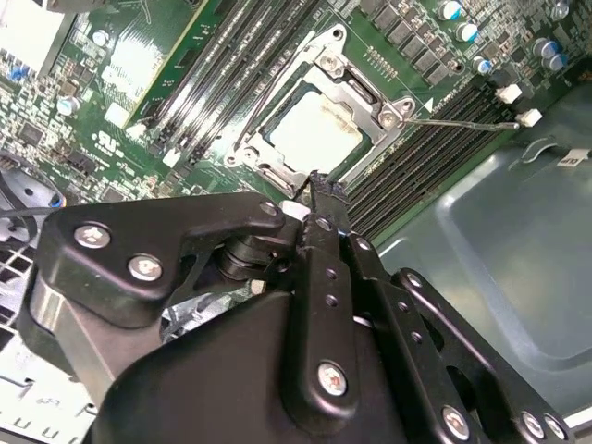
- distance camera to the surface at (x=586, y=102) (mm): 192
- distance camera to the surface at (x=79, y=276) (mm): 63
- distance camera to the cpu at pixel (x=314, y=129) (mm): 209
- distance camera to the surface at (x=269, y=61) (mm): 195
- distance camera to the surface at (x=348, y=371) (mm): 66
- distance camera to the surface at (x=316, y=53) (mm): 193
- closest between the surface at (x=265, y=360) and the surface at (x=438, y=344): surface at (x=265, y=360)
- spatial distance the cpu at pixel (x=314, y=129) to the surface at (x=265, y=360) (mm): 163
